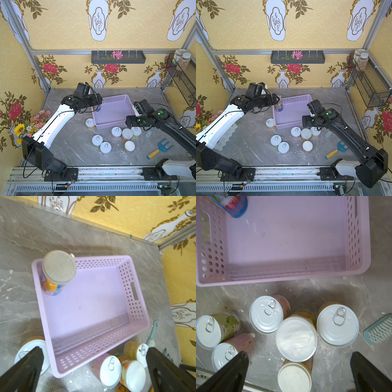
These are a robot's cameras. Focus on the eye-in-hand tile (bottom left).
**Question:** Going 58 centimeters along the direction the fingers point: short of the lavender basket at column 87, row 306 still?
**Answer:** Nope.

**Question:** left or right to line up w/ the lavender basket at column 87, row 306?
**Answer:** left

